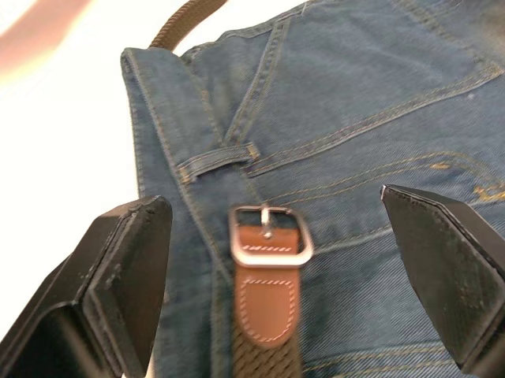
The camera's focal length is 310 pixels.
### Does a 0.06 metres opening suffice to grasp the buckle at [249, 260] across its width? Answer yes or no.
yes

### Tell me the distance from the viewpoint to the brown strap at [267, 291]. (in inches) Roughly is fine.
approx. 6 inches

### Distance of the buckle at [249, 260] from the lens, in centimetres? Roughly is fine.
approx. 15 centimetres

